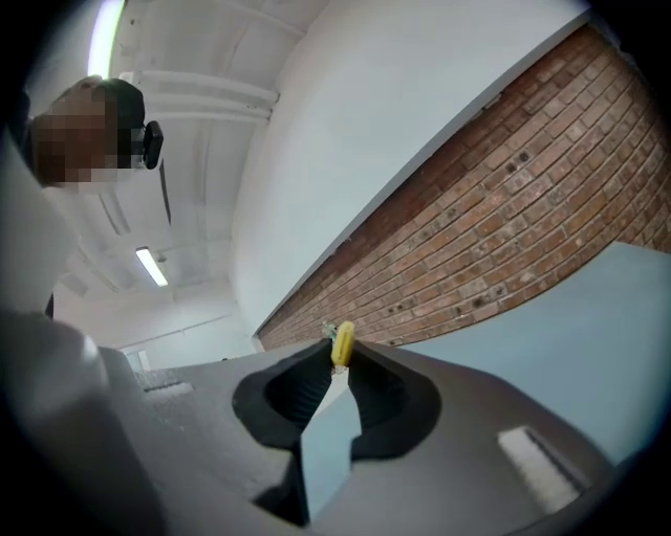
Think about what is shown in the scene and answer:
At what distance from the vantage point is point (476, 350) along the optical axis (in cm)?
39.1

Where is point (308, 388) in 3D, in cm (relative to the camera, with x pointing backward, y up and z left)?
(-8.2, -7.5, 1.9)

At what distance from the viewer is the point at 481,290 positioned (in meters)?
0.49

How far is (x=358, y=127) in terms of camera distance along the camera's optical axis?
55.2 centimetres

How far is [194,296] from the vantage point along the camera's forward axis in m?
2.87

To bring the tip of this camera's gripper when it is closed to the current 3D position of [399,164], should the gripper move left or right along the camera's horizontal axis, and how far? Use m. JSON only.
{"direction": "right", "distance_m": 0.217}

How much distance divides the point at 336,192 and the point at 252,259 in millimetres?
1534

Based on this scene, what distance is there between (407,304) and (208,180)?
2.37 meters

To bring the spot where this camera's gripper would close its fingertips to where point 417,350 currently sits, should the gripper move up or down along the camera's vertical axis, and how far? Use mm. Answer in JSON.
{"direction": "down", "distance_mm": 336}

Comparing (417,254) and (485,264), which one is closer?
(485,264)

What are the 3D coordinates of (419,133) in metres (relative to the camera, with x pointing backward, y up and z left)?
(-0.410, 0.442, -0.266)

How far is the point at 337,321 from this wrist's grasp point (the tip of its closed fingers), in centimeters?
106.3

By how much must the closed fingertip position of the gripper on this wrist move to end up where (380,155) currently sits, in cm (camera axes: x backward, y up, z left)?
(-42.1, 47.1, -15.8)

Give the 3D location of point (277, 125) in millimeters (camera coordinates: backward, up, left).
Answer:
(-958, 1097, 491)

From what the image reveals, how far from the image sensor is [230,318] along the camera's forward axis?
3.14 metres

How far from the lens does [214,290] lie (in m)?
3.19

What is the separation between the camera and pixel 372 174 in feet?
1.86

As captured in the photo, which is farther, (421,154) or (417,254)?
(417,254)

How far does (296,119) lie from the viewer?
0.80 m

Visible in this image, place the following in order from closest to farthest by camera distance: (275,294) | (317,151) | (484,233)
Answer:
1. (484,233)
2. (317,151)
3. (275,294)

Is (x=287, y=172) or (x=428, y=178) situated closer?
(x=428, y=178)

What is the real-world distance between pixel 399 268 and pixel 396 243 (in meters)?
0.12

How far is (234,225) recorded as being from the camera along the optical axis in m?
2.22

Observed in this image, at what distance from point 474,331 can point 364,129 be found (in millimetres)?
921

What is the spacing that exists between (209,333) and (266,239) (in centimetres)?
310.9

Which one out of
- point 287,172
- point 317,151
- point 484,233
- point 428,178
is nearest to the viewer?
point 484,233

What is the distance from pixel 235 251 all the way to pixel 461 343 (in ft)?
9.90
